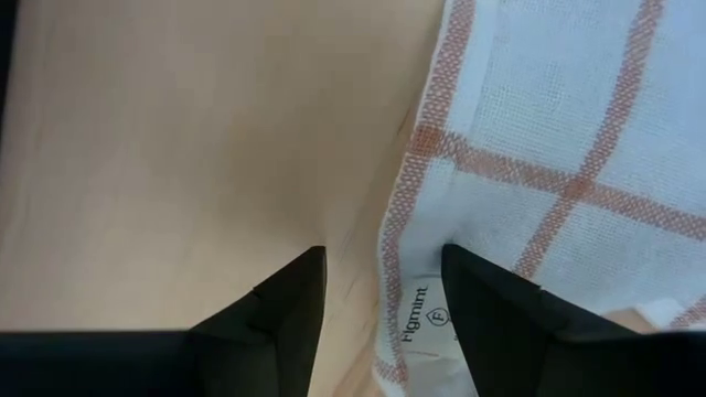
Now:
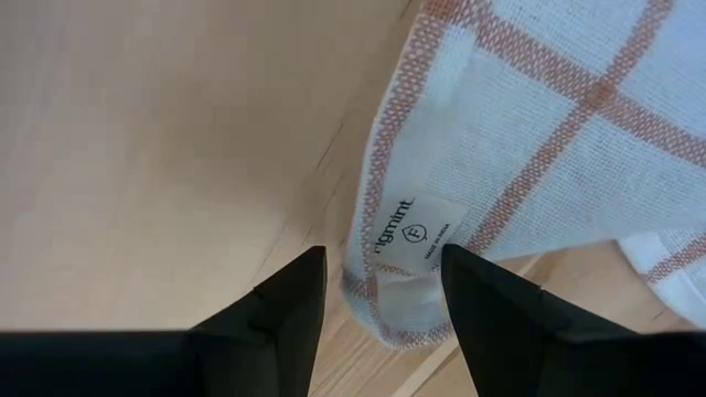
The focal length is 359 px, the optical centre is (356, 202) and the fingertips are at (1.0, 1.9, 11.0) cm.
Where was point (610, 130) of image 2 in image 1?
[598, 213]
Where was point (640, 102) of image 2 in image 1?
[620, 188]
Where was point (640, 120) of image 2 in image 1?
[625, 203]
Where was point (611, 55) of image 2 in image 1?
[581, 157]
